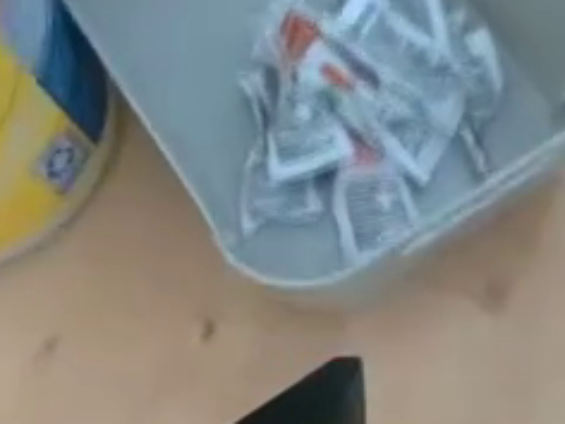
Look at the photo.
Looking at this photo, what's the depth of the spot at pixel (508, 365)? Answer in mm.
252mm
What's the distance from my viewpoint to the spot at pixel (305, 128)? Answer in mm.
283mm
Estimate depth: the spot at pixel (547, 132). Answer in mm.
270mm
